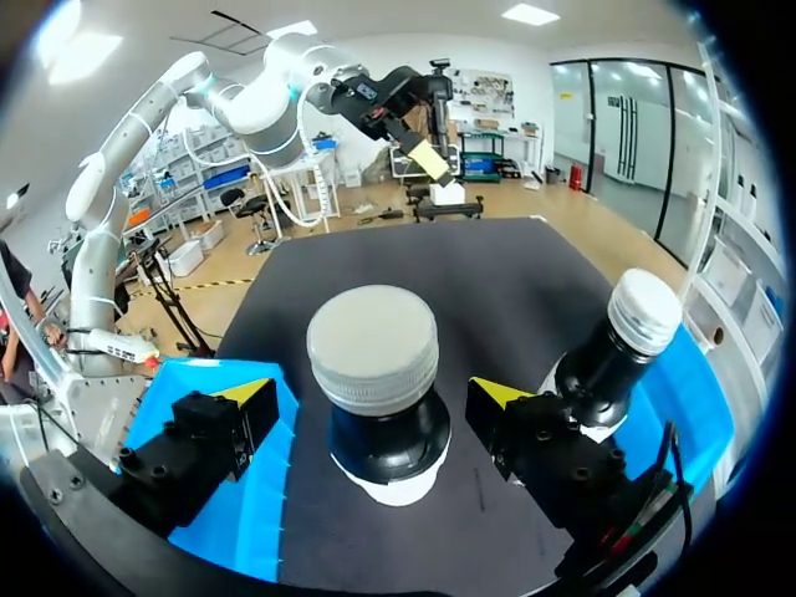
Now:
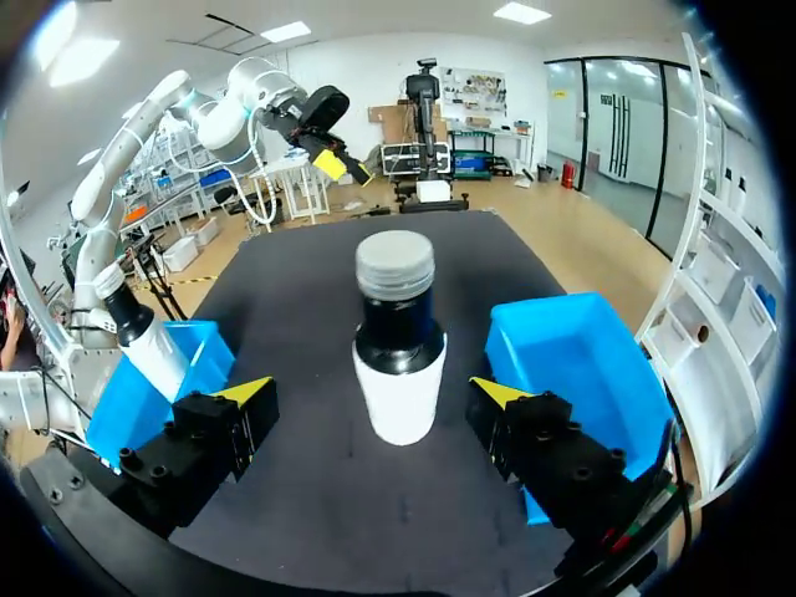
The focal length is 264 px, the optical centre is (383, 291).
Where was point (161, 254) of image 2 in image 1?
[165, 258]
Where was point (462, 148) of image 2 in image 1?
[470, 150]
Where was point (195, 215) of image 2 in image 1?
[200, 218]
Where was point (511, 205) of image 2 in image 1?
[522, 208]
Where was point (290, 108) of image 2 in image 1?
[359, 87]
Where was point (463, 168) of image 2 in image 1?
[472, 170]
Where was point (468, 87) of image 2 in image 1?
[475, 89]
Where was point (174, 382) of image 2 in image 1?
hidden
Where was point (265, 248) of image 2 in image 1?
[302, 255]
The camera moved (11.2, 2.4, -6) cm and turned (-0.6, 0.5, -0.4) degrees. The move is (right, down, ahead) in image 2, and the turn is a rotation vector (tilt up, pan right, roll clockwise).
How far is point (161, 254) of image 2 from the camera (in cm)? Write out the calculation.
Match in image 1: (165, 258)
Lens distortion: too large to triangulate
Estimated depth ≈ 197.4 cm
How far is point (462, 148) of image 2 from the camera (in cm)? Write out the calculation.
Match in image 1: (470, 150)
Lens distortion: too large to triangulate
Estimated depth ≈ 348.8 cm
